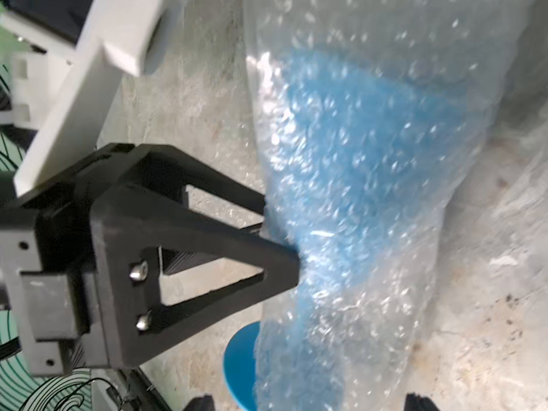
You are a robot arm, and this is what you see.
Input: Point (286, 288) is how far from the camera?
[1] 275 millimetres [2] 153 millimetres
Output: [2] 153 millimetres
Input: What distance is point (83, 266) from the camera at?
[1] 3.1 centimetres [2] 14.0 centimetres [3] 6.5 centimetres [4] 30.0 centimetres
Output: [2] 14.0 centimetres
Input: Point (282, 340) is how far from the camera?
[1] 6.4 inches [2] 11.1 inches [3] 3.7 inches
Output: [1] 6.4 inches
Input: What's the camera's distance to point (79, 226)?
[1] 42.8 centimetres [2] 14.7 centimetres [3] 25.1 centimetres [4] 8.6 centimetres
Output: [2] 14.7 centimetres
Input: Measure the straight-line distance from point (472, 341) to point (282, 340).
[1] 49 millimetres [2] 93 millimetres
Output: [2] 93 millimetres
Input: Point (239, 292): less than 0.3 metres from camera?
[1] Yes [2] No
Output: [1] Yes
